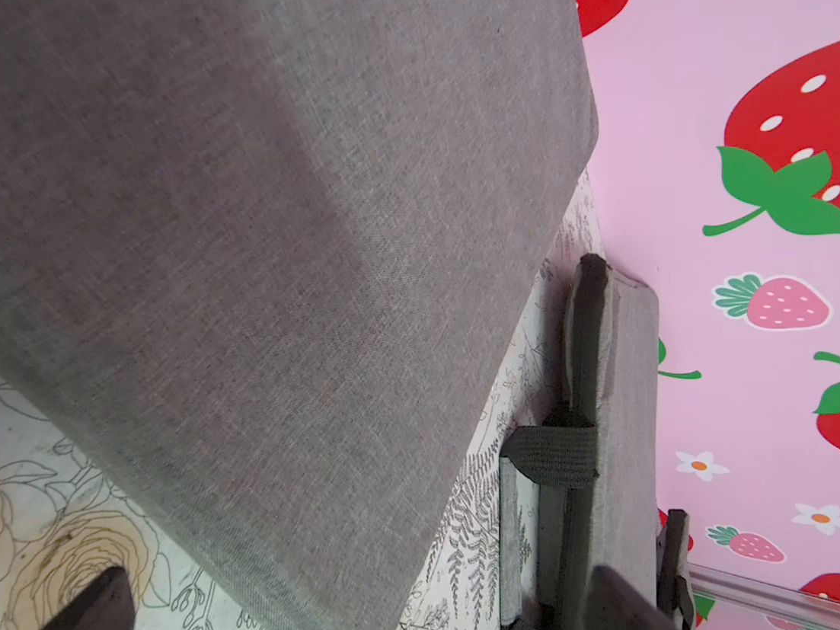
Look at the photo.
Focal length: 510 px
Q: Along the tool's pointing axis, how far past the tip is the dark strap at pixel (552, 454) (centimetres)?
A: Approximately 19.5 centimetres.
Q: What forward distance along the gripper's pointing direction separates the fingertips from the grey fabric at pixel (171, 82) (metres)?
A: Approximately 0.058 metres.
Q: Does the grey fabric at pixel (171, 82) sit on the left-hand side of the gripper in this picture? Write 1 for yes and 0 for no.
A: 1
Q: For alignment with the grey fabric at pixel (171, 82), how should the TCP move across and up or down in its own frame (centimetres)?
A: 4.3 centimetres left / 7.6 centimetres up.
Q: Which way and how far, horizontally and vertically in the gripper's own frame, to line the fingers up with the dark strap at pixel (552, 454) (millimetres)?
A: 124 millimetres right / 153 millimetres down.
